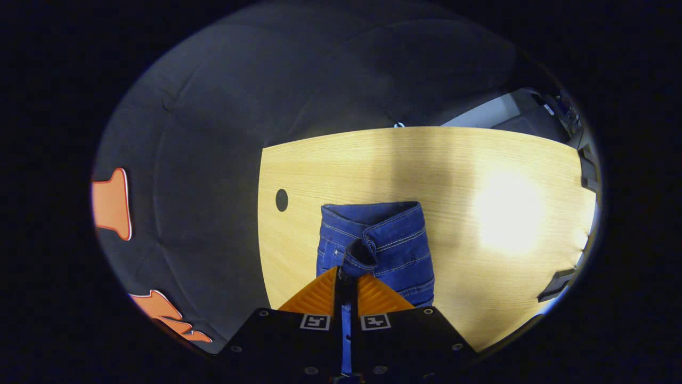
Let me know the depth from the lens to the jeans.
159 mm.
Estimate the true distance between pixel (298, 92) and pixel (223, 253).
575 mm.
